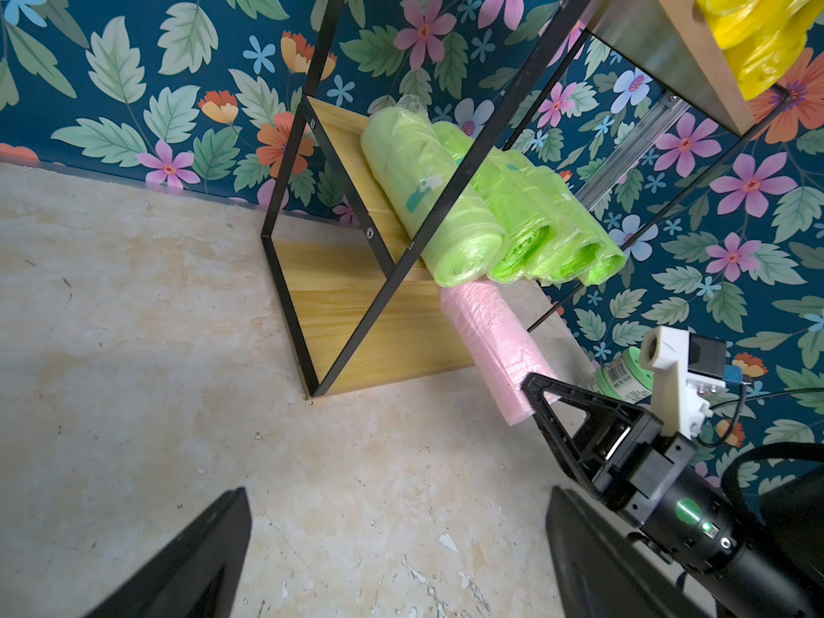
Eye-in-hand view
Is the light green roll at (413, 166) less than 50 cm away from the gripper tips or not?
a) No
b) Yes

b

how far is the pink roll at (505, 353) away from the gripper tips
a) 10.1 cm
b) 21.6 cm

b

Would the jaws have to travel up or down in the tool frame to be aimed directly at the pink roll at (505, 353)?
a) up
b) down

b

